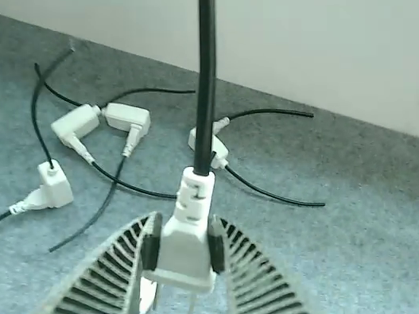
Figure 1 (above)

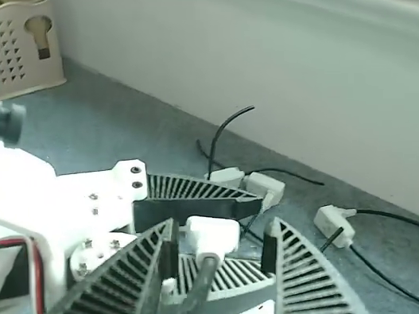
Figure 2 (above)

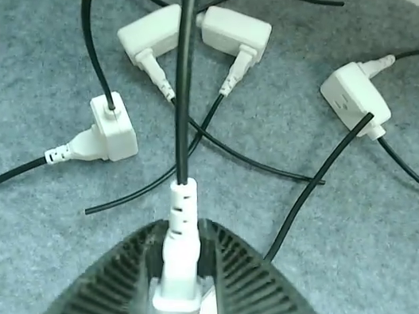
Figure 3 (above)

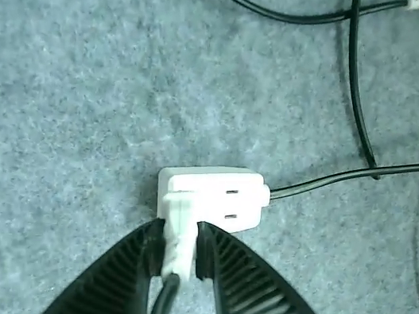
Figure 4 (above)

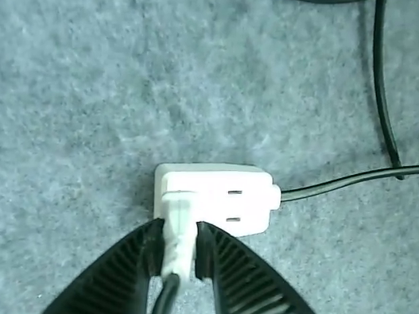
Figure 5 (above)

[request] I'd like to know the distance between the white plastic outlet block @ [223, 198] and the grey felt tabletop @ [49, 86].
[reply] 83 mm
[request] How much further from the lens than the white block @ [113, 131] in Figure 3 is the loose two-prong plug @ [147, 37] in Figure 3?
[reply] 38 mm
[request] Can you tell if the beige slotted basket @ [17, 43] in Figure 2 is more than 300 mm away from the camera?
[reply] yes
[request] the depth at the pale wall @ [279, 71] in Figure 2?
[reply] 533 mm
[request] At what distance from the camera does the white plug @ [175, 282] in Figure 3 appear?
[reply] 109 mm
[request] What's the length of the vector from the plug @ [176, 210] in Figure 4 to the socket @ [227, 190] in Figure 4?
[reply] 43 mm
